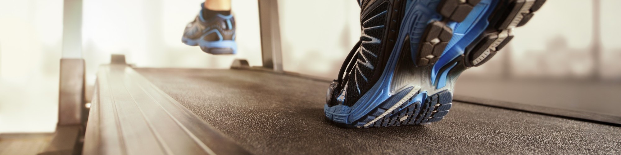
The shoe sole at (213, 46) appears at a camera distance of 148.6 centimeters.
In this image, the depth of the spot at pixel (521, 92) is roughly 111.0 centimeters.
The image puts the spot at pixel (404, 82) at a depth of 56.1 centimeters.
